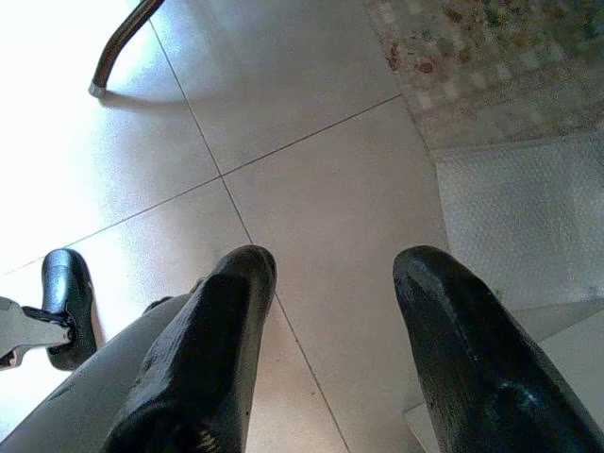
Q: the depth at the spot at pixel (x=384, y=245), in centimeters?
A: Roughly 65.8 cm.
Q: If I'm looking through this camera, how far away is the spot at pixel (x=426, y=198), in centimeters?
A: Roughly 66.5 cm.
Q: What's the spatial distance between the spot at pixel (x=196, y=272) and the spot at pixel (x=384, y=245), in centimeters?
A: Roughly 32.5 cm.
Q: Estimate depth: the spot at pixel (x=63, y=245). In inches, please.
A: Roughly 24.8 in.
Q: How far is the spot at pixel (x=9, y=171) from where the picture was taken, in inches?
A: Roughly 25.0 in.
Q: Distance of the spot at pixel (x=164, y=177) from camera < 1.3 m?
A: Yes.
